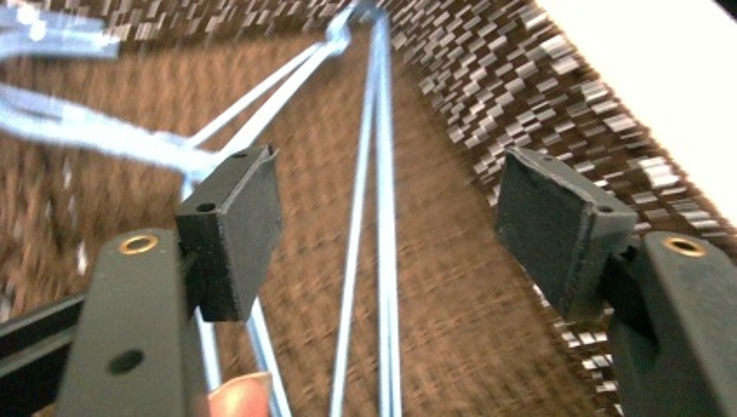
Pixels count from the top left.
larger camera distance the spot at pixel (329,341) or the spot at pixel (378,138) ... the spot at pixel (378,138)
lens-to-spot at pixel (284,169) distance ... 0.243 meters
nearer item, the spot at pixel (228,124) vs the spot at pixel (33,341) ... the spot at pixel (33,341)
